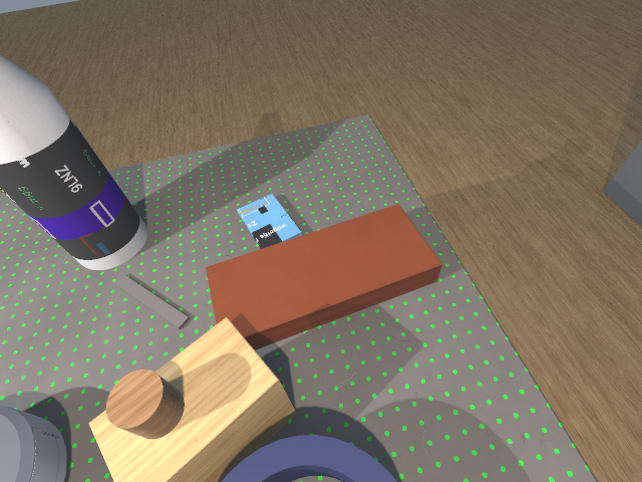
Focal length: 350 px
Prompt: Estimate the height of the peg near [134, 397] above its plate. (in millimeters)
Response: 23 millimeters

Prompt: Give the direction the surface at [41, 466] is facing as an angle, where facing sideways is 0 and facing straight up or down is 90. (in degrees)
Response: 0 deg

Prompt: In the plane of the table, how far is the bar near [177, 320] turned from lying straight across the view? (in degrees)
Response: 32 deg

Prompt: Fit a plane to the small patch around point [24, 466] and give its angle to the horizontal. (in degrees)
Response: 44 deg

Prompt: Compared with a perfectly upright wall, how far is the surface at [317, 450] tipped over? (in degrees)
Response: 90 deg

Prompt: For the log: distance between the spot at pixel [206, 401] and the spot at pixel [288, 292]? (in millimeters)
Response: 93 millimeters

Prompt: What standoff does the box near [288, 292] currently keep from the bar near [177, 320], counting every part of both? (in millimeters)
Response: 23 millimeters

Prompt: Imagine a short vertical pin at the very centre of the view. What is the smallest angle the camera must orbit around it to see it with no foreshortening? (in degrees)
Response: 52 deg

